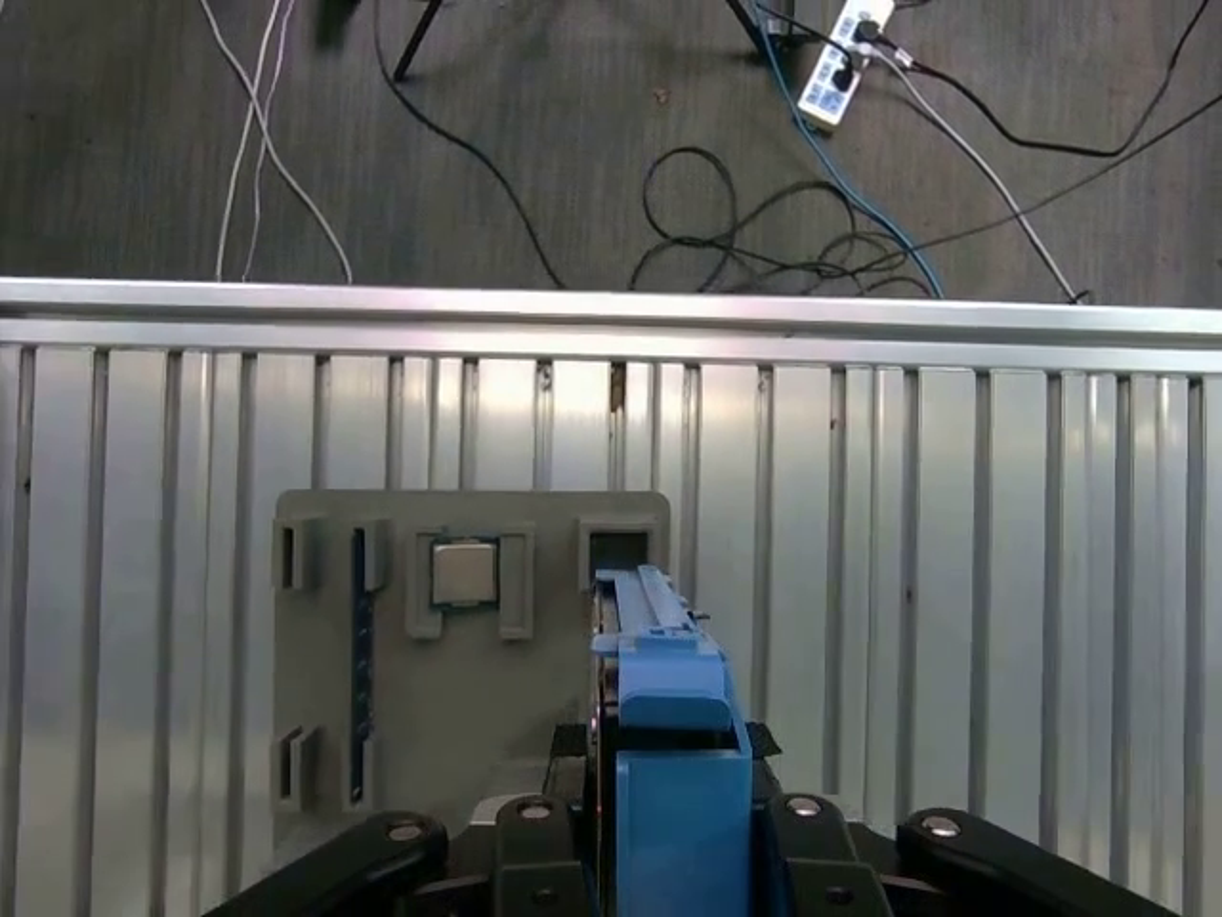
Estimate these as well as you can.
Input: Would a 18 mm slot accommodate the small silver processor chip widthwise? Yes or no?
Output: no
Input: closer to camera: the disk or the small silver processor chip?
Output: the disk
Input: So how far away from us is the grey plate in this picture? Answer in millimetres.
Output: approximately 396 mm
